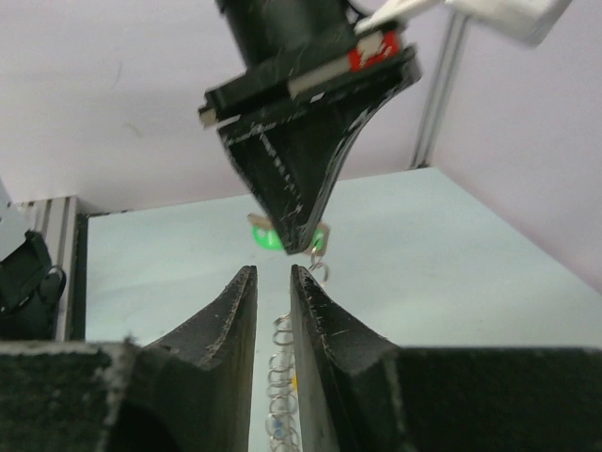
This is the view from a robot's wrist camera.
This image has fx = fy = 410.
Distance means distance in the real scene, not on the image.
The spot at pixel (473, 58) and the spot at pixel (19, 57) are 29.9 inches apart.
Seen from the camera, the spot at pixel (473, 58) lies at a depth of 30.2 inches.
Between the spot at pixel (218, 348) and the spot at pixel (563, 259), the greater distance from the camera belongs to the spot at pixel (563, 259).
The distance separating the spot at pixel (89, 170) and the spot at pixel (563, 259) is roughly 31.8 inches.
